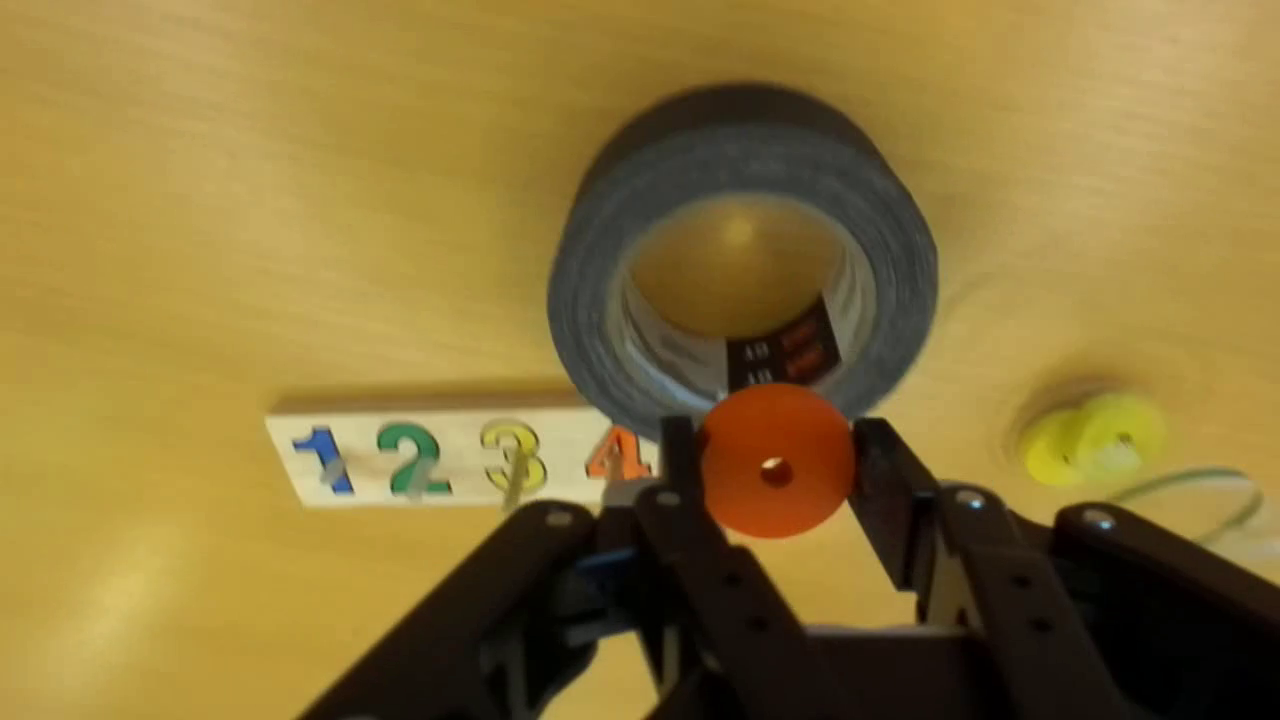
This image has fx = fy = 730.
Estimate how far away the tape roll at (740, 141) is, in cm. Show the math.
True size ≈ 11.1 cm
Edge pixels: (551, 276), (930, 235)
Size in pixels = √((930 − 551)² + (276 − 235)²) = 381 px
Distance from the camera = focal length × true size / size in pixels = 730 × 11.1 / 381 = 21.3 cm
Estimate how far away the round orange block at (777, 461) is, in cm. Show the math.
True size ≈ 3.5 cm
Edge pixels: (775, 384), (780, 537)
Size in pixels = √((780 − 775)² + (537 − 384)²) = 153 px
Distance from the camera = focal length × true size / size in pixels = 730 × 3.5 / 153 = 16.7 cm
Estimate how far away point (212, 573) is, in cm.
39.5
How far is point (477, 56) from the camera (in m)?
0.233
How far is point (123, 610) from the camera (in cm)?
41.9
